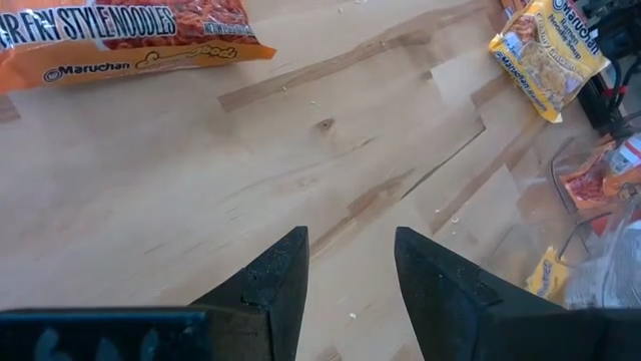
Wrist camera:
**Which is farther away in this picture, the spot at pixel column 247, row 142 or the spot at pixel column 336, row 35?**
spot at pixel column 336, row 35

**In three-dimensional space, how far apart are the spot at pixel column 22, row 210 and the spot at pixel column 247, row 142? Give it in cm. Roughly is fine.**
12

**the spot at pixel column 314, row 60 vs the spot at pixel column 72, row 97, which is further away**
spot at pixel column 314, row 60

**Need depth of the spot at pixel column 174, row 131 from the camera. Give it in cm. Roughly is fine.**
20

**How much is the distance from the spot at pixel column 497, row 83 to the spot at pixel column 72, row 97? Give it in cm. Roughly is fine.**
43

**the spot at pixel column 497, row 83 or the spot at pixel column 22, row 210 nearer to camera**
spot at pixel column 22, row 210

